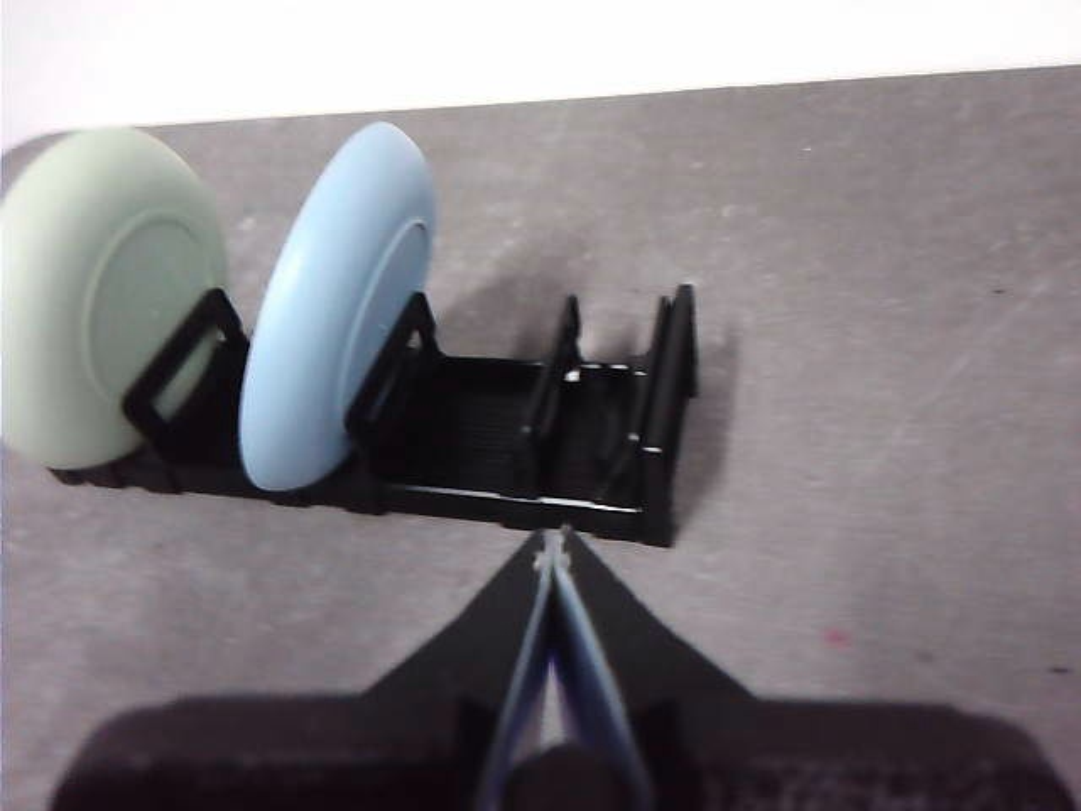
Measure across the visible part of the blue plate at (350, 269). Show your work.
True size ~ 18.2 cm
Edge pixels: (256, 483), (409, 141)
Apparent size = sqrt((409 - 256)**2 + (483 - 141)**2) = 375 px
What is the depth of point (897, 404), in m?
0.434
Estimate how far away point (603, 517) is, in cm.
39.9
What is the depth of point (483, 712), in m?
0.069
